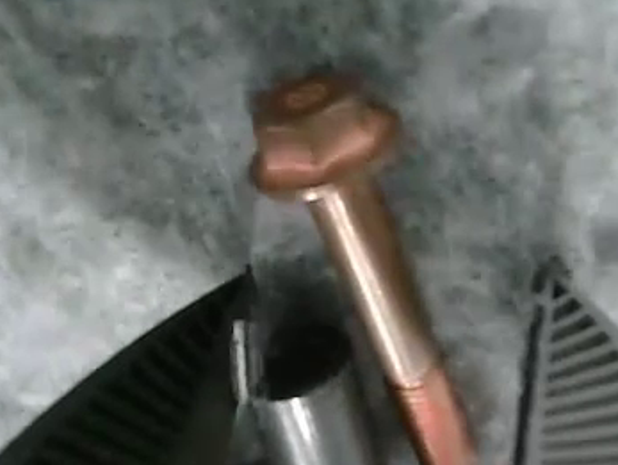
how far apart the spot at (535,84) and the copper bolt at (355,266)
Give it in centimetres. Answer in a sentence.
The distance separating the spot at (535,84) and the copper bolt at (355,266) is roughly 3.4 cm.
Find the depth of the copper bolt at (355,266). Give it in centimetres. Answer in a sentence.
Along the camera's viewing axis, the copper bolt at (355,266) is 10.9 cm out.
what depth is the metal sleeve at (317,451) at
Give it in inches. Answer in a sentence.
The camera is separated from the metal sleeve at (317,451) by 4.5 in.
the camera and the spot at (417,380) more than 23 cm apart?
no
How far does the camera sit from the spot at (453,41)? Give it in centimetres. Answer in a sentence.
The spot at (453,41) is at a depth of 10.4 cm.
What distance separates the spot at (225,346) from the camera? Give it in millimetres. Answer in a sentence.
In camera coordinates, the spot at (225,346) has a depth of 111 mm.
